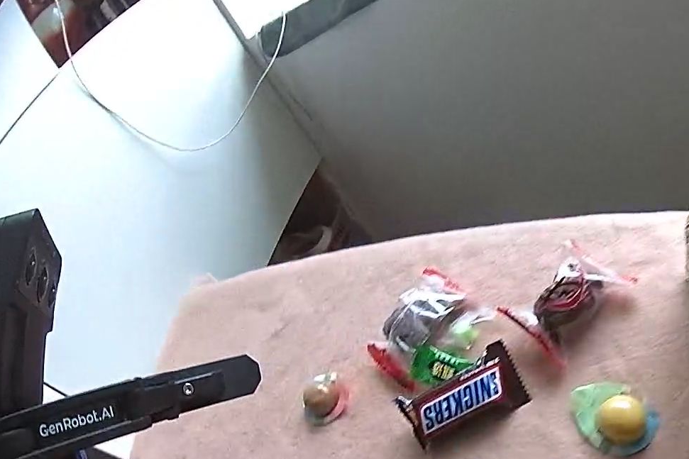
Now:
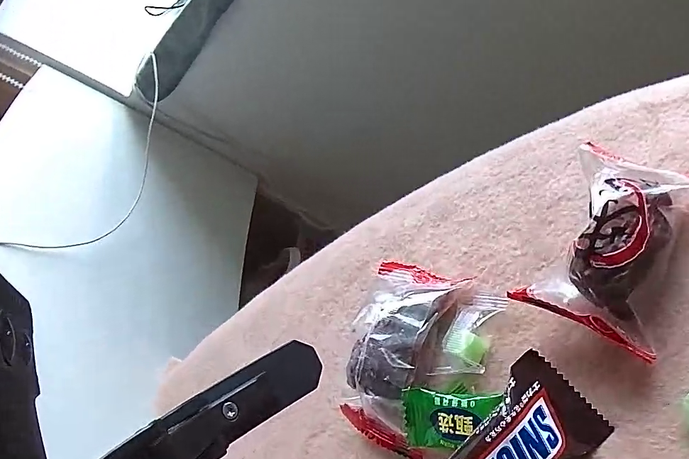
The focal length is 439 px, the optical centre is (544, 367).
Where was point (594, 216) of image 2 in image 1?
[555, 281]
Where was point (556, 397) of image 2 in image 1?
[505, 370]
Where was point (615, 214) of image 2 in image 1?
[566, 283]
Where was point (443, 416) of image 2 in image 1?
[437, 365]
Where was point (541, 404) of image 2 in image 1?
[496, 370]
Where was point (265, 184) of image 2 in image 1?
[324, 166]
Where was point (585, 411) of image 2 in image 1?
[518, 385]
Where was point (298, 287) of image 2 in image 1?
[354, 262]
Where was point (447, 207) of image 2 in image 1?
[476, 249]
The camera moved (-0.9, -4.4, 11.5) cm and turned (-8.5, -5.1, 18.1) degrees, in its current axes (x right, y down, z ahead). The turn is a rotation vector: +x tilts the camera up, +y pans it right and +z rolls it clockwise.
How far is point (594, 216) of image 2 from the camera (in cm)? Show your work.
In image 1: (555, 281)
Lens distortion: too large to triangulate
Depth by eye ≈ 13.4 cm
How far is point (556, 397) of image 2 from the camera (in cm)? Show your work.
In image 1: (505, 370)
Lens distortion: small
With the camera's turn undone = (505, 370) rotated by (8.5, 5.1, -18.1) degrees = (536, 312)
Shift in y = 312 − 397 = -85 px
Pixels from centre = 312 − 367 = -55 px
Depth = (focal length × move down − pixels from centre × move ahead) ÷ shift = (439 × (-4.4) − (-55) × 11.5) ÷ (-85) = (-1931.6 − (-632.5)) ÷ (-85) = -1299.1 ÷ (-85) = 15.3 cm
